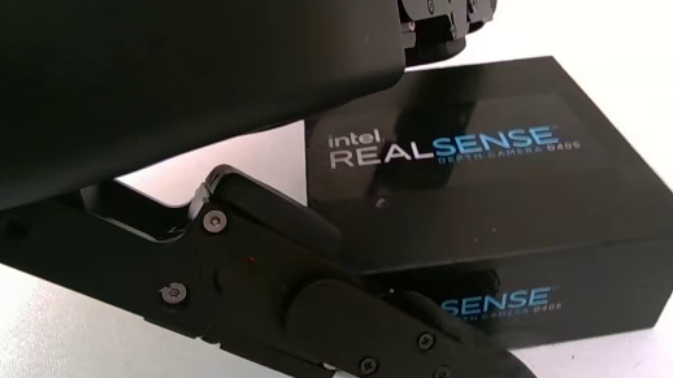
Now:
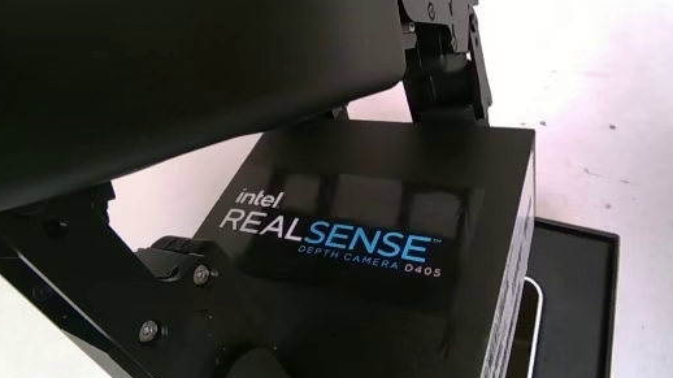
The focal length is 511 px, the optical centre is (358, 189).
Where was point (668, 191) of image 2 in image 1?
out of view
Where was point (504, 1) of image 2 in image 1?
out of view
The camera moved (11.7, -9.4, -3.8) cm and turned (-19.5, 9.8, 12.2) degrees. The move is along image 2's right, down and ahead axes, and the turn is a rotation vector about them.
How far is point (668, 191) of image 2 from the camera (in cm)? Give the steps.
Match in image 1: out of view, so can't triangulate
Depth ~ 23.2 cm
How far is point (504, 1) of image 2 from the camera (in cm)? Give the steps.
Match in image 1: out of view, so can't triangulate
Depth ~ 30.4 cm
